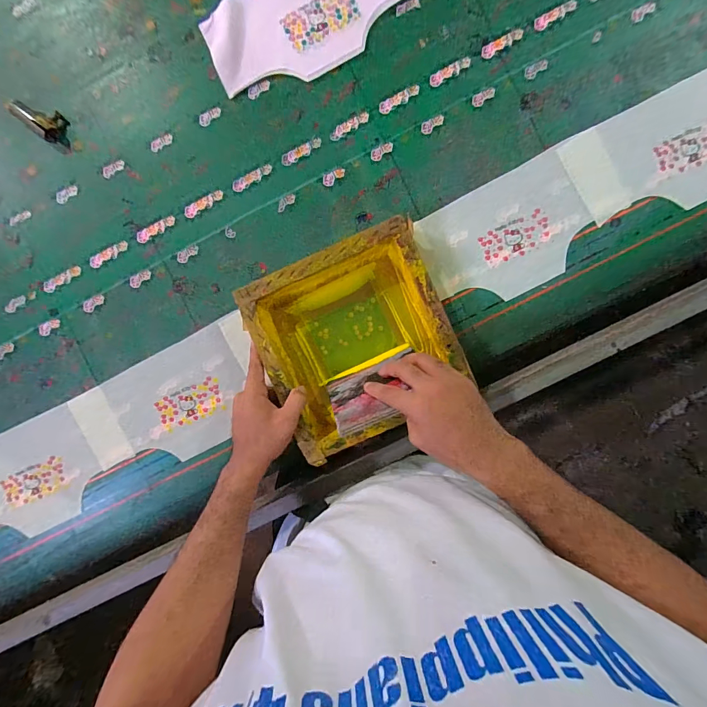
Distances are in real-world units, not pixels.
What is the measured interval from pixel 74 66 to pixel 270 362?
0.515 meters

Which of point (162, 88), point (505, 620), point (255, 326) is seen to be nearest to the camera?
point (505, 620)

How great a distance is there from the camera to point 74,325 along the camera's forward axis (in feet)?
1.741

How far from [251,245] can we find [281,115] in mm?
185

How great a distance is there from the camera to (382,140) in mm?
510

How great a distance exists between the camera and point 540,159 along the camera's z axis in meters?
0.506

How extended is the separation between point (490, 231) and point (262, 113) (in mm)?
357

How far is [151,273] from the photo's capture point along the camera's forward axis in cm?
52.7

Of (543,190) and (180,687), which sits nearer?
(180,687)

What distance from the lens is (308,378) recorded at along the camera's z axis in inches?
20.42

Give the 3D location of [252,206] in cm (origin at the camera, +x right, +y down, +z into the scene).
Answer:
(-14.1, -20.6, 51.7)

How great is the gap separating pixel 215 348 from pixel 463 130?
0.459 metres

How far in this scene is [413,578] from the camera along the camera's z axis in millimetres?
267

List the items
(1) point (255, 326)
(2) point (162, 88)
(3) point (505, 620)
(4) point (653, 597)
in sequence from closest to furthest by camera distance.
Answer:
(3) point (505, 620) → (4) point (653, 597) → (1) point (255, 326) → (2) point (162, 88)

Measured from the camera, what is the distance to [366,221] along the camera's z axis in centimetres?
51.6

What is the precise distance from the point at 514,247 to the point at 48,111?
2.238 ft

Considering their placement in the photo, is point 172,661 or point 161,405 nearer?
point 172,661

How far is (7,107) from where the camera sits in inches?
20.42

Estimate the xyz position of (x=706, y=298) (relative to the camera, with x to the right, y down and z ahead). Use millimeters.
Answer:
(490, -76, 513)

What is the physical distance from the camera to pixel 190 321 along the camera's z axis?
0.529 m

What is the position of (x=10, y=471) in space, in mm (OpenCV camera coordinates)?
(-495, 170, 534)

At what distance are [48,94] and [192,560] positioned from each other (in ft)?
2.157
